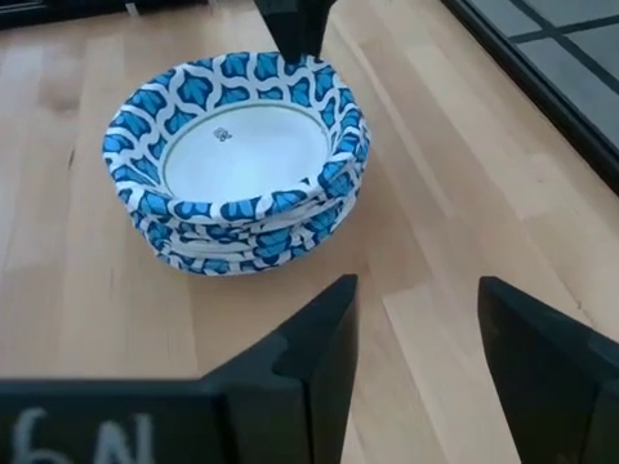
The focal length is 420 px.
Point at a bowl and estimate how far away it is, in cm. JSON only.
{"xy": [236, 141], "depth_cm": 34.9}
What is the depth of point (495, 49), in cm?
48.9
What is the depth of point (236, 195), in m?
0.319
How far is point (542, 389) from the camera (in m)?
0.073
